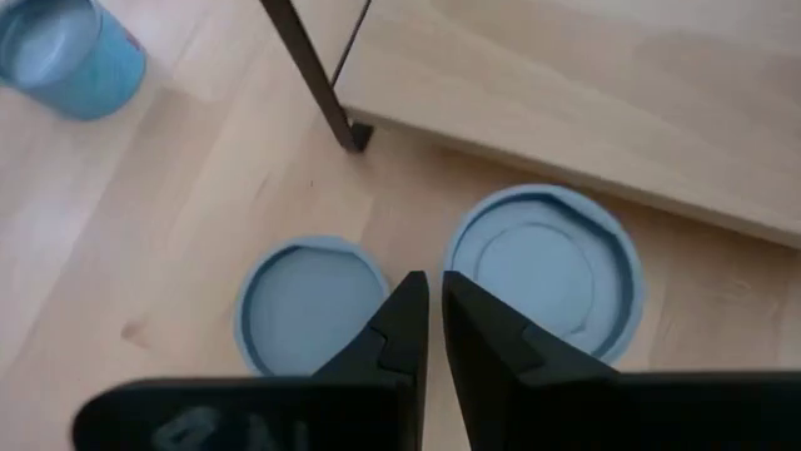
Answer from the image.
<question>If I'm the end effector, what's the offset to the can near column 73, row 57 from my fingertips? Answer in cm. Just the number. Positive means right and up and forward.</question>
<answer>-17.9, +6.4, +12.8</answer>
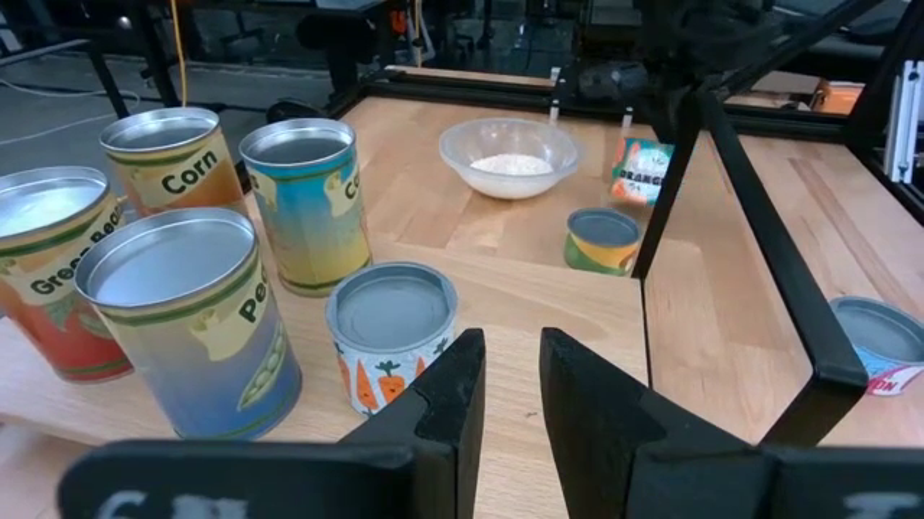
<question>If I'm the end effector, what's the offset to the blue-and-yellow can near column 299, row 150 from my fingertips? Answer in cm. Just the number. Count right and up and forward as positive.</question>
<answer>-11.2, +2.4, +19.3</answer>
